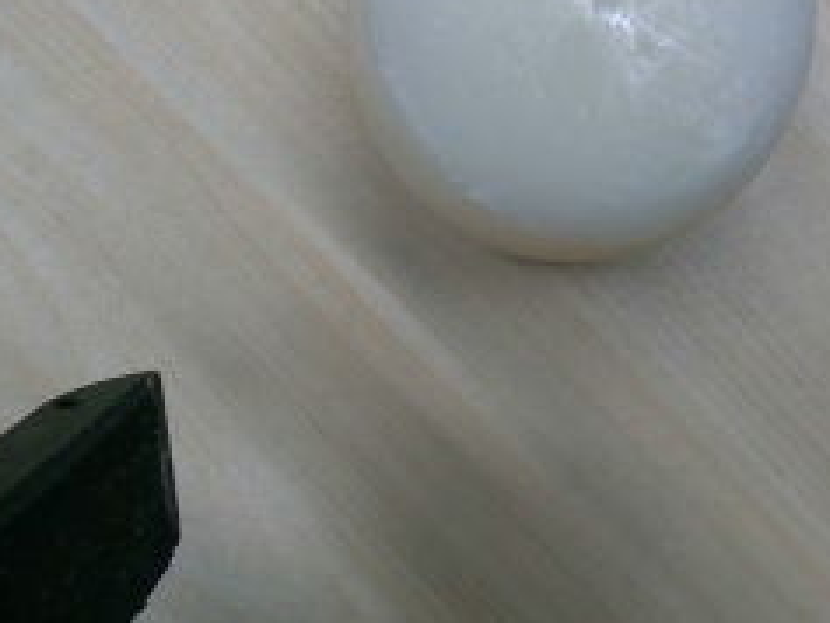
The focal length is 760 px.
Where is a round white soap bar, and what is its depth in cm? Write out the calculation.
Pixel: (586, 78)
Opposite edges: (358, 96), (796, 96)
Span in the image = 796 - 358 = 438 px
Real span ≈ 5.9 cm
Depth = focal length × real span / span in the image = 760 × 5.9 / 438 = 10.2 cm
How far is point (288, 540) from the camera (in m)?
0.139
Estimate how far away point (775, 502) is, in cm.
14.6
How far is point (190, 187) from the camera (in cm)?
13.2
